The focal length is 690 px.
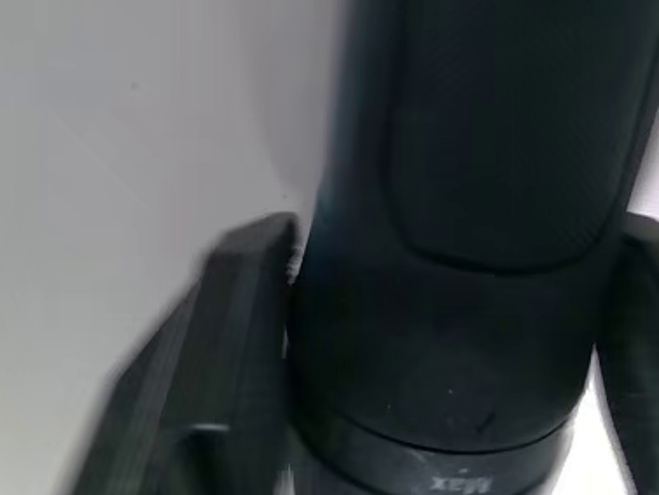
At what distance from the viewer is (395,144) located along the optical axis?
0.07 m

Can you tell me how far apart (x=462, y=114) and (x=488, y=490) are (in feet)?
0.15

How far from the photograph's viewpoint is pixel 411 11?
0.208 ft

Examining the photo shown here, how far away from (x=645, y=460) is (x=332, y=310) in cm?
3.9

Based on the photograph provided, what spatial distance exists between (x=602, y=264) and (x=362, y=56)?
3.6 centimetres

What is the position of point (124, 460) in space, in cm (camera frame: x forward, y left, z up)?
(6.4, 1.8, -1.9)

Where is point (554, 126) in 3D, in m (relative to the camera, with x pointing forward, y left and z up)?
(0.065, -0.022, 0.012)

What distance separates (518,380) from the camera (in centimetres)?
7.8

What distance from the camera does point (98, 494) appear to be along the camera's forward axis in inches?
2.45

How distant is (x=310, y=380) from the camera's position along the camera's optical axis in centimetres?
8.4

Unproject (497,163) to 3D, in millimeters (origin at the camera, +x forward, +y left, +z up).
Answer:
(67, -17, 8)

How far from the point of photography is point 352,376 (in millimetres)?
80

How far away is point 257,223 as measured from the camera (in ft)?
0.30

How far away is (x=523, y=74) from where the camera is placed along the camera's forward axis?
0.207 ft

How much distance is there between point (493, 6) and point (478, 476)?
2.12 inches

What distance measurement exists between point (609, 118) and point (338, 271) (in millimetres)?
33

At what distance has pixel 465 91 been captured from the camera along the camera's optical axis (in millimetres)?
65
